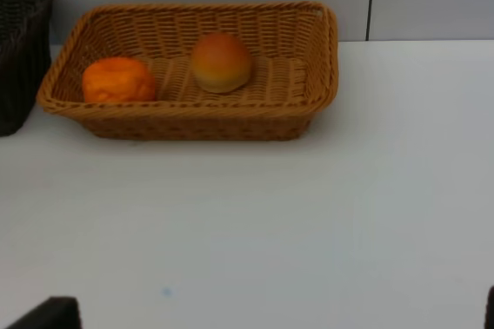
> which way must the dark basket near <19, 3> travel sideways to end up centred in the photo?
Right.
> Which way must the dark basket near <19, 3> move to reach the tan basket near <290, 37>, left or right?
Right.
